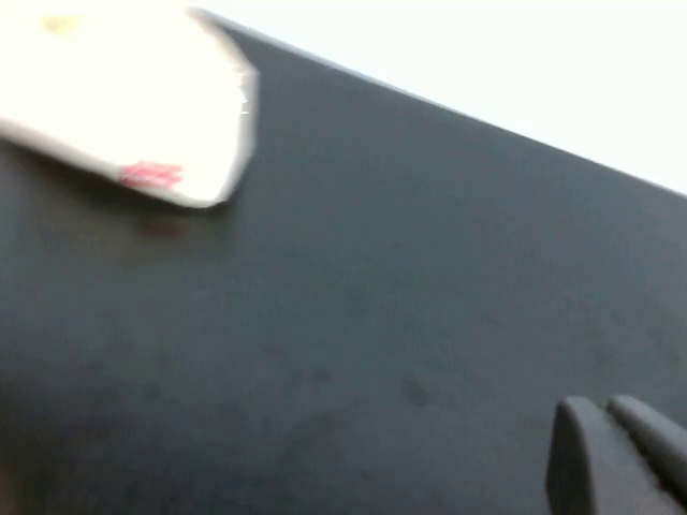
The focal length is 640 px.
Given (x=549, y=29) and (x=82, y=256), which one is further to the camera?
(x=549, y=29)

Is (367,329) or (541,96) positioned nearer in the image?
(367,329)

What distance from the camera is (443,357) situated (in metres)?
0.444

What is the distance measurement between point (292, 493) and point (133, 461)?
0.298ft

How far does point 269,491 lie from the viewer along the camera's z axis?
370mm

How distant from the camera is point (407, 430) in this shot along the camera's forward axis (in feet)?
1.339

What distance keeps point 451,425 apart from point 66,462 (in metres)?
0.230

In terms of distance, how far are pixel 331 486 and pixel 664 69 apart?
1.522ft

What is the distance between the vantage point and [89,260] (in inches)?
16.74

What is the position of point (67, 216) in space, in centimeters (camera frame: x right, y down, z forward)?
(-18.0, -3.3, 43.9)

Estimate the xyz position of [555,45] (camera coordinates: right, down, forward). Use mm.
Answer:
(197, -195, 579)

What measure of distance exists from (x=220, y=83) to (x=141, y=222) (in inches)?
4.37

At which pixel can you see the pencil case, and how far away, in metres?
(130, 98), 0.434 metres

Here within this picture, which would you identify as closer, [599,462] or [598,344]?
[599,462]

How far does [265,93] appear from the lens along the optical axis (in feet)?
1.812

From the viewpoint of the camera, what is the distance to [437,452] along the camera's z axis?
0.404 meters

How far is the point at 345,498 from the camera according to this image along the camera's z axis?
0.377 metres

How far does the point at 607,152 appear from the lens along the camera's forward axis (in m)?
0.615
